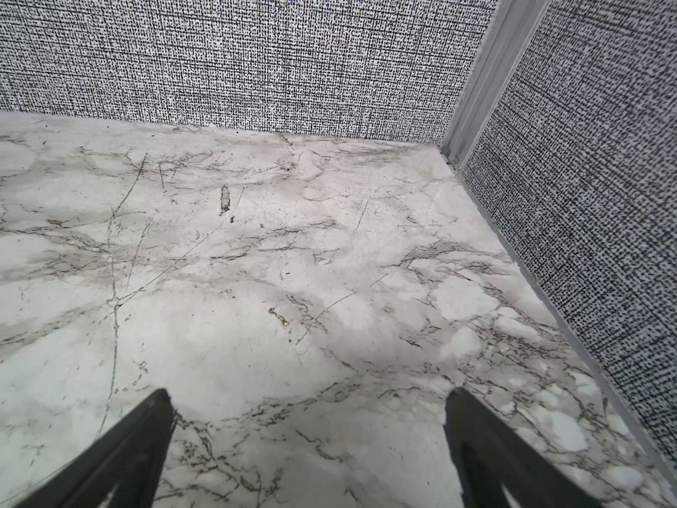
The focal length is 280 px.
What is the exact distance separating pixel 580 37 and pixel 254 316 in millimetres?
414

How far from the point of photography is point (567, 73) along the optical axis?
0.326m

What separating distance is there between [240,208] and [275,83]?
0.701 feet

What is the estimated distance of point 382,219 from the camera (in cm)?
30.2

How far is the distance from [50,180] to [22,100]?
0.217 m

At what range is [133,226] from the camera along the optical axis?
0.237 metres

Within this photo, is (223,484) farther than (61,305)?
No

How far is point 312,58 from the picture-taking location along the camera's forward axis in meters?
0.376

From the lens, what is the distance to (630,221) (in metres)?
0.276

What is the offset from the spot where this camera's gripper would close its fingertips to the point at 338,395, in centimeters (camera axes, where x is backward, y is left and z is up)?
(-8.6, -0.8, -3.4)

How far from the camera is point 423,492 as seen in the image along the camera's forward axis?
0.159 metres

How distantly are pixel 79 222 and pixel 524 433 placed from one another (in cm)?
37.0

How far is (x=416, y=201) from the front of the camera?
33.3 centimetres

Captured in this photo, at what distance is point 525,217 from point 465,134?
15.6 centimetres

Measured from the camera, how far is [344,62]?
0.387m

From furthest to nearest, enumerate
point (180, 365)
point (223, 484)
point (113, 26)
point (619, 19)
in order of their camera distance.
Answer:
point (113, 26), point (619, 19), point (180, 365), point (223, 484)

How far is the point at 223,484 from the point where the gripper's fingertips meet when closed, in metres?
0.092

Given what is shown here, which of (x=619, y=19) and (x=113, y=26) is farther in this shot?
(x=113, y=26)

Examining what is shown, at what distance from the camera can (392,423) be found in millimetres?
178

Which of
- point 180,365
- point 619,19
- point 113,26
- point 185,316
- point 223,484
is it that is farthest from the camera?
point 113,26

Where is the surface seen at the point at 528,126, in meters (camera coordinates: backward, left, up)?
(-0.371, -0.232, 0.147)

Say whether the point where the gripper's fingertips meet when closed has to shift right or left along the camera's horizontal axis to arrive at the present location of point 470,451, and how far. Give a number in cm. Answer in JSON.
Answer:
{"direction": "right", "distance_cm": 4.7}

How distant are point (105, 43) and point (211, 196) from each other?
25.8 cm

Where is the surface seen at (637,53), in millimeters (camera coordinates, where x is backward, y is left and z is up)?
(-270, -259, 163)

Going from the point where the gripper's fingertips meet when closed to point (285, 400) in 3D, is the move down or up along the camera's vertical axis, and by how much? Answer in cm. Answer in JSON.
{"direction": "down", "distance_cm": 3.5}

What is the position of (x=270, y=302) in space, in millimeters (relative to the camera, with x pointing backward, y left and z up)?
(-214, 54, -35)

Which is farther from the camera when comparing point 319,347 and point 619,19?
point 619,19
